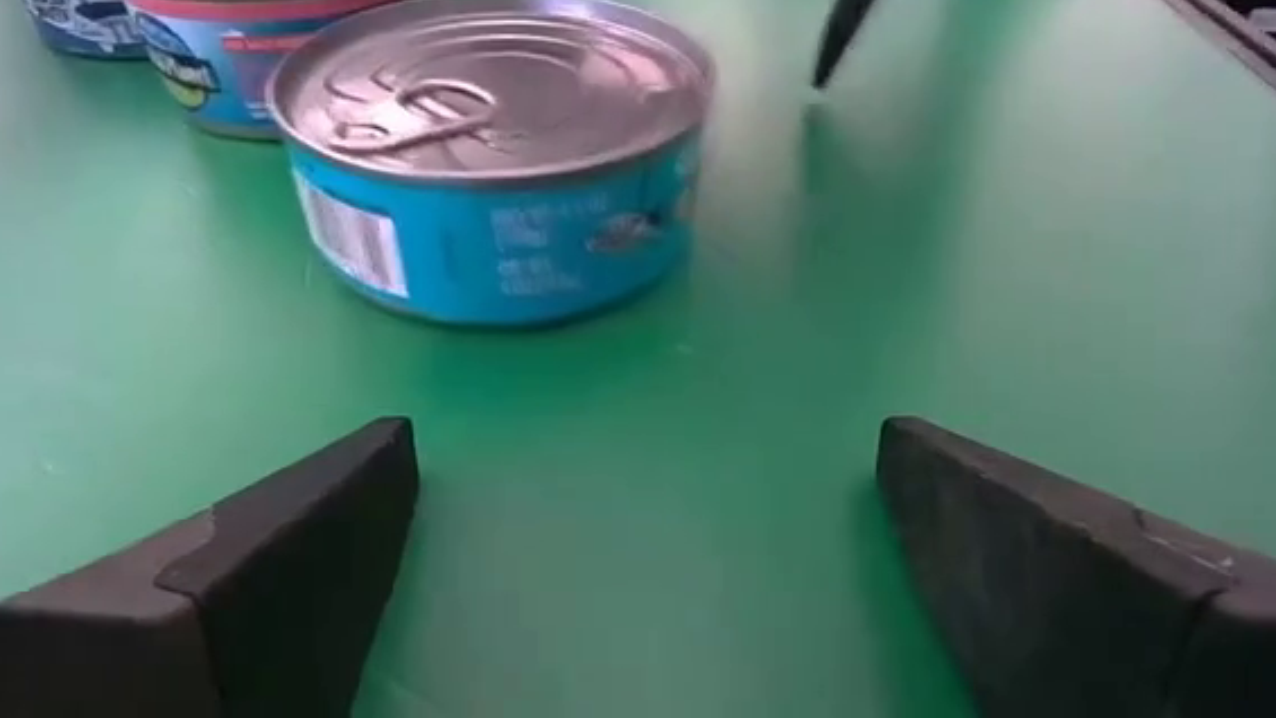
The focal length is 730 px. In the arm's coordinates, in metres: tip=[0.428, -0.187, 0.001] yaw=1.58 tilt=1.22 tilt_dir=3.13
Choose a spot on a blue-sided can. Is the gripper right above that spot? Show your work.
Blue-sided can: at (491, 150)
Where the gripper would land: (644, 479)
Offset right in the picture ≈ -0.027 m
Offset up in the picture ≈ 0.041 m
Picture right, in the arm's axes = (cos(yaw), sin(yaw)) = (cos(1.58), sin(1.58)) = (-0.009, 1.000)
Picture up, in the arm's axes = (-sin(yaw), cos(yaw)) = (-1.000, -0.009)
Move = offset right × picture right + offset up × picture up = -0.027 × (-0.009, 1.000) + 0.041 × (-1.000, -0.009) = (-0.041, -0.027) m
New position = tip + move = (0.428, -0.187) + (-0.041, -0.027) = (0.387, -0.214) m
Distance to move = √((-0.041)² + (-0.027)²) = 0.049 m
Lined up (within 0.02 m)? 0.049 ≥ 0.02, so no
